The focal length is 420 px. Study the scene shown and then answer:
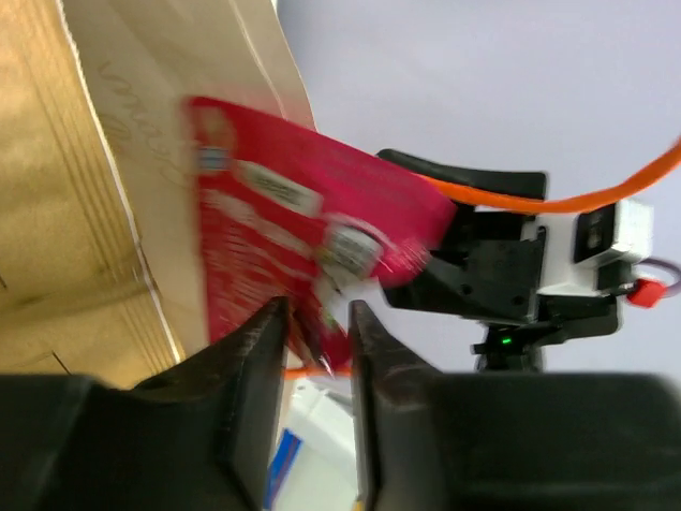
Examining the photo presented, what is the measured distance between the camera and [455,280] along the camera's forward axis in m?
0.280

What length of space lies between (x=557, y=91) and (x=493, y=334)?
377 millimetres

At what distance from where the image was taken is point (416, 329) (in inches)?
28.92

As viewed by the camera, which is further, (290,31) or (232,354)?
(290,31)

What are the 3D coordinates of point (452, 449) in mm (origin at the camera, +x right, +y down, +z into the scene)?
(8, 15, 31)

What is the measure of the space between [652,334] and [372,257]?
0.664 metres

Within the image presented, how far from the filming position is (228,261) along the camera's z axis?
0.194m

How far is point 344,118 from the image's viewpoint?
0.673 m

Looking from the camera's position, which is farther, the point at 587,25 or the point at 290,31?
the point at 290,31

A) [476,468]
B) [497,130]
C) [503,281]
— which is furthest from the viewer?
[497,130]

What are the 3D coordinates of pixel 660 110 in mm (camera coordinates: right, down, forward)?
(402, -183, 534)

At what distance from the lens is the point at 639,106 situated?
1.778ft

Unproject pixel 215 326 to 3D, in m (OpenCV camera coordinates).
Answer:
(-0.063, 0.036, 0.208)

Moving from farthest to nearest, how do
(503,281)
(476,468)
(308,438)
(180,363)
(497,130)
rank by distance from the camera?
1. (497,130)
2. (308,438)
3. (503,281)
4. (180,363)
5. (476,468)

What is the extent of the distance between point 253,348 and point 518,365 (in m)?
0.338

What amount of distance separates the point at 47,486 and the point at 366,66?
67.6 centimetres

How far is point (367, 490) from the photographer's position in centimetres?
7.2

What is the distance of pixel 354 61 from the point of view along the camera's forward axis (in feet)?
2.087

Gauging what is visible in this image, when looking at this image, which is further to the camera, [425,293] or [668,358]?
[668,358]

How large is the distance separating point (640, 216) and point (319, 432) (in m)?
0.418

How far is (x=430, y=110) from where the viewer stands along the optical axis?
63.0 centimetres

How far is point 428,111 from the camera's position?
632 mm

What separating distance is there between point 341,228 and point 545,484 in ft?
0.400
